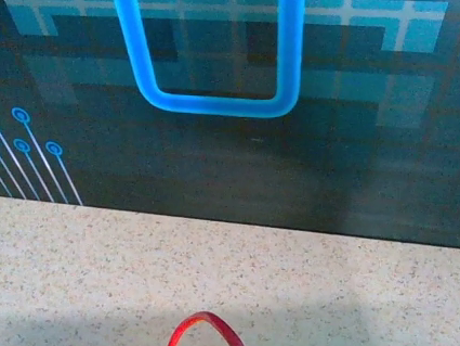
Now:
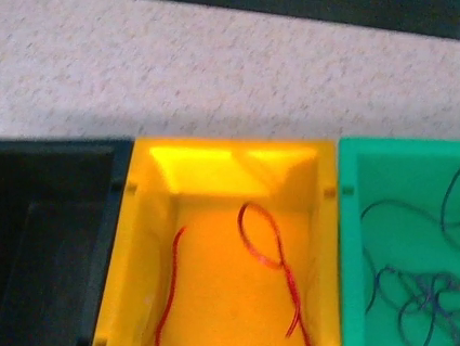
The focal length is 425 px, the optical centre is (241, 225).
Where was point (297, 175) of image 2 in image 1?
out of view
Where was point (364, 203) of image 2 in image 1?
out of view
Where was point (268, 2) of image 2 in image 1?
[188, 210]
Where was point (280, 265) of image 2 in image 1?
out of view
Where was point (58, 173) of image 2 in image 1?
out of view
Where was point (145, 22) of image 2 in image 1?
[83, 228]
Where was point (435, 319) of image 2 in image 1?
out of view
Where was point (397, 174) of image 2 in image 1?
out of view
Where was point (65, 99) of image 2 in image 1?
[7, 305]
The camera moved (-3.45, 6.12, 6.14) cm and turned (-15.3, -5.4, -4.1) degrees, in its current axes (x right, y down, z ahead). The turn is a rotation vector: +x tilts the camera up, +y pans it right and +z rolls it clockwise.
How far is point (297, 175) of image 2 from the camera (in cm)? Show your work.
Match in image 1: out of view, so can't triangulate
Depth ≈ 26.1 cm
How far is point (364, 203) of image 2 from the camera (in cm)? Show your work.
Match in image 1: out of view, so can't triangulate
Depth ≈ 28.6 cm
